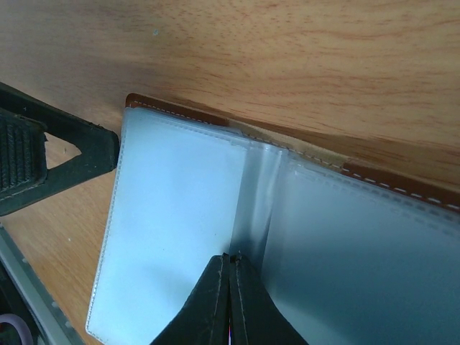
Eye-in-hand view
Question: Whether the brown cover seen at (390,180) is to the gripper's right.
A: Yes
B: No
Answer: A

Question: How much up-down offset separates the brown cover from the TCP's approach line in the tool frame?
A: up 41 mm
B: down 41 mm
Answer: A

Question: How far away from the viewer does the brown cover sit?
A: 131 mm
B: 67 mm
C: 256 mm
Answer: B

